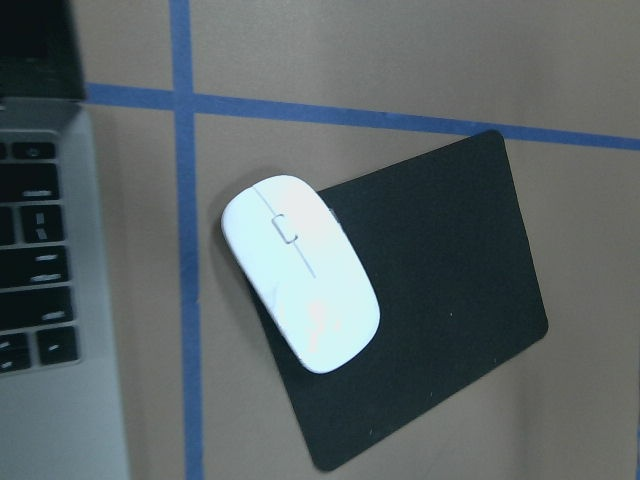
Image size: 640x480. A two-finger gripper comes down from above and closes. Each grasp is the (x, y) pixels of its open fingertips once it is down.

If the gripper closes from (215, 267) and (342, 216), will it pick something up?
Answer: Yes

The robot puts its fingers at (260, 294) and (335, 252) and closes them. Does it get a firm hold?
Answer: No

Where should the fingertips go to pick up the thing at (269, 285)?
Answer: [[238, 310], [353, 236]]

